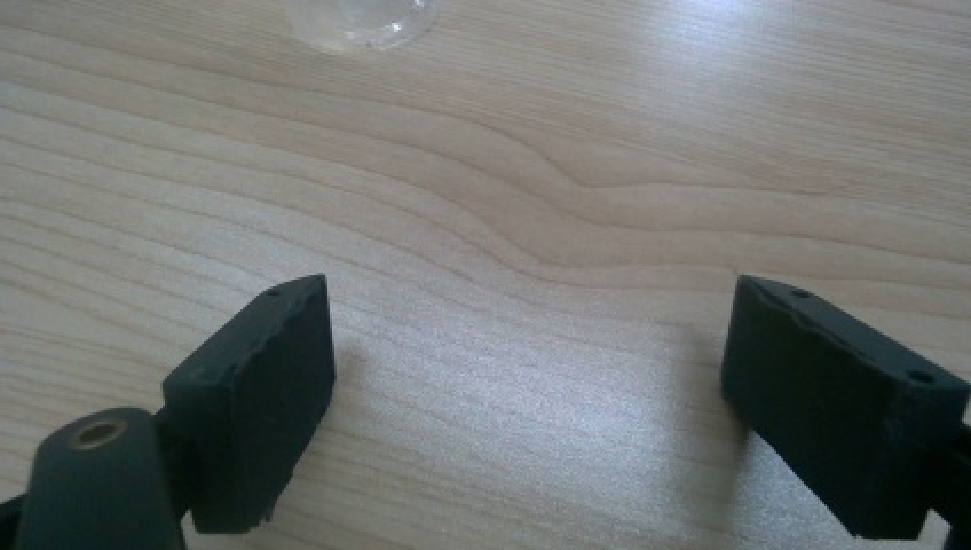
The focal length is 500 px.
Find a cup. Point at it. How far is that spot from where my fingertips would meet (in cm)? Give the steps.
Where the fingertips would meet: pixel (523, 312), depth ≈ 11.2 cm
Cup: pixel (342, 26), depth ≈ 15.4 cm
Forward = object depth - fingertip depth = 15.4 - 11.2 = 4.2 cm
Right of the fingertips ≈ -5.3 cm
Down from the fingertips ≈ -8.6 cm
Total distance = √(forward² + right² + down²) = √(4.2² + (-5.3)² + (-8.6)²) = 10.9 cm
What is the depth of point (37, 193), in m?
0.125
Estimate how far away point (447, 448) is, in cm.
9.5
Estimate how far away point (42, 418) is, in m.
0.098
